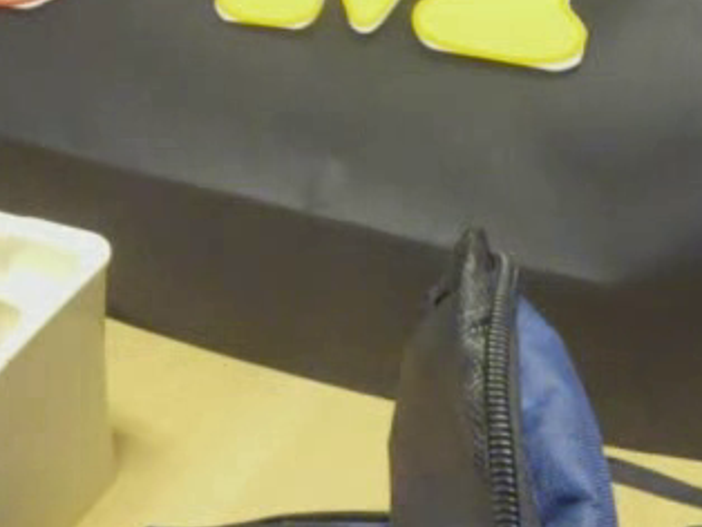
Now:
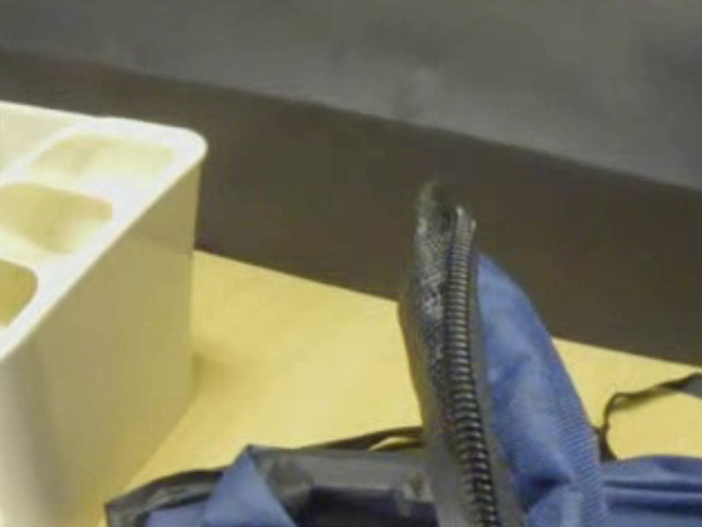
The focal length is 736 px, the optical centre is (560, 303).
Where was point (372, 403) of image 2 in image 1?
[277, 485]
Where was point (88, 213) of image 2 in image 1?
[4, 313]
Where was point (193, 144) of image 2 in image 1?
[99, 248]
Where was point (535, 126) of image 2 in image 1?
[438, 216]
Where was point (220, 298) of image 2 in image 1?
[147, 380]
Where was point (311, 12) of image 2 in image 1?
[229, 100]
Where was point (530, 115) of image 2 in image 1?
[434, 205]
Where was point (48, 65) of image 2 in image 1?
out of view
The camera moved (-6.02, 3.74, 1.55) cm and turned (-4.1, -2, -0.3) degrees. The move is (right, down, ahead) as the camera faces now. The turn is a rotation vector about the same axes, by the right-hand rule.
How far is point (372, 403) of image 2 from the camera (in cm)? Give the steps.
Same point in image 1: (277, 485)
Lens distortion: too large to triangulate
Depth by eye: about 51.6 cm
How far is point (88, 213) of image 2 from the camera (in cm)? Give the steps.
Same point in image 1: (4, 313)
Lens distortion: too large to triangulate
Depth by eye: about 34.3 cm
